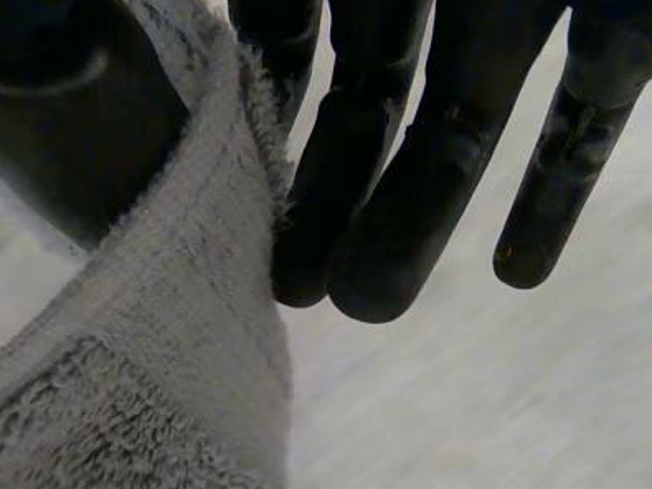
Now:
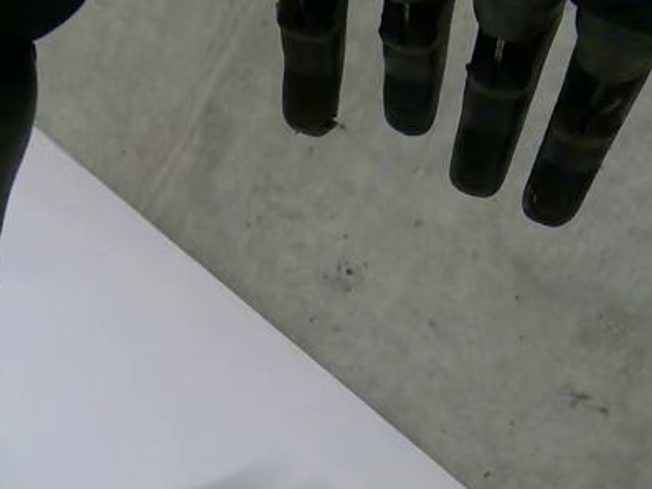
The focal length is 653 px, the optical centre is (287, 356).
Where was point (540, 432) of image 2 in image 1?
out of view
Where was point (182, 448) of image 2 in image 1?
out of view
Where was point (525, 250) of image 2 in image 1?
out of view
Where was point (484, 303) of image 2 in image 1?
out of view
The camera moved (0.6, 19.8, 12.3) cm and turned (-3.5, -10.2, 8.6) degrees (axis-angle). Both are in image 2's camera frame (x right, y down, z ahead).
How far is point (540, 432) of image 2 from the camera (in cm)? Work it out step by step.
Match in image 1: out of view, so can't triangulate
Depth by eye ≈ 48.6 cm
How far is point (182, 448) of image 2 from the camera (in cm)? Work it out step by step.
Match in image 1: out of view, so can't triangulate
Depth by eye ≈ 30.9 cm
